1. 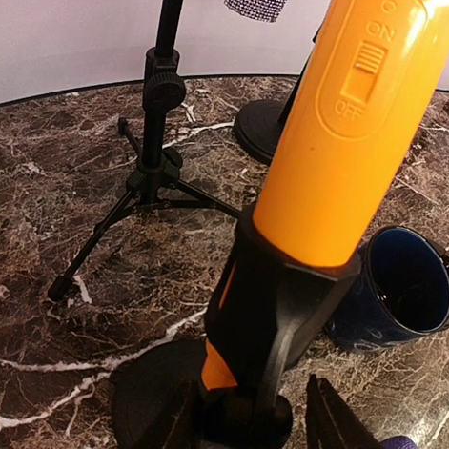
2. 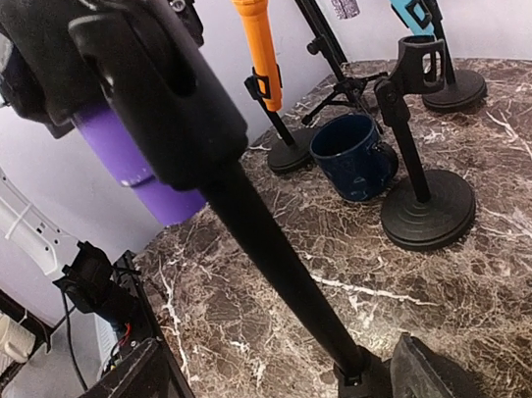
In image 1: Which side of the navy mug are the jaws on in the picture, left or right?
left
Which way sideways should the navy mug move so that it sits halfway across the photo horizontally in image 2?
left
